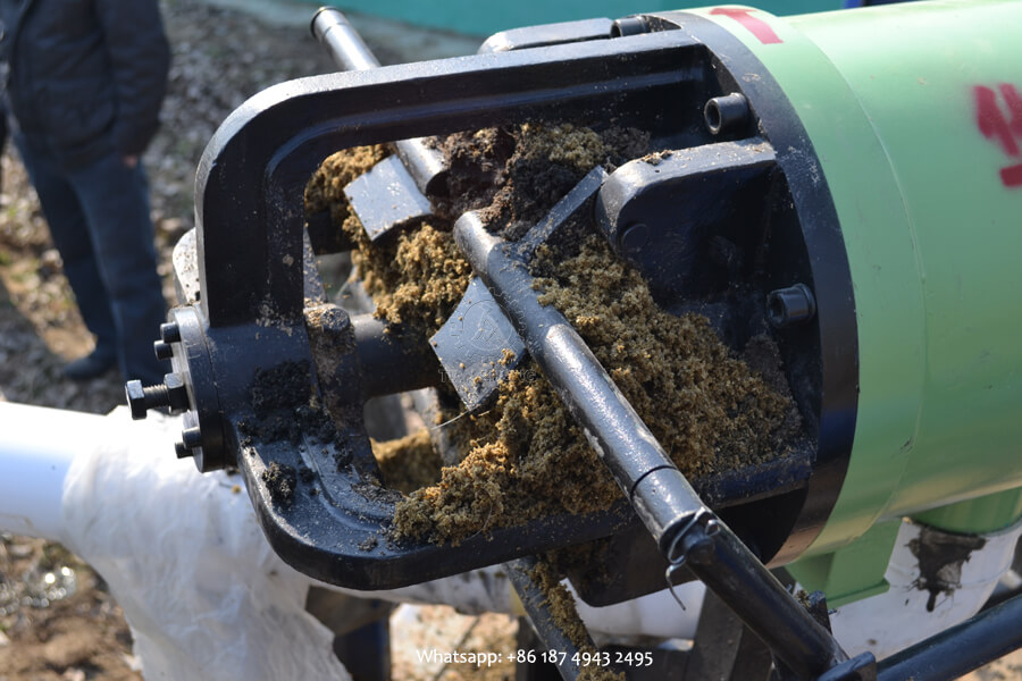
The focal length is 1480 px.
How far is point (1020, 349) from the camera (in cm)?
103.5
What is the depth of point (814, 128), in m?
1.017
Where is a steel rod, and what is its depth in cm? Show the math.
Pixel: (365, 59)
Edge pixels: (321, 7), (440, 188)
Size in pixels = sqrt((440 - 321)^2 + (188 - 7)^2) = 217 px
Real size: about 18.0 cm
Distance = focal length * real size / size in pixels = 1480 * 18.0 / 217 = 122.8 cm
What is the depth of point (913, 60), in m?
1.062
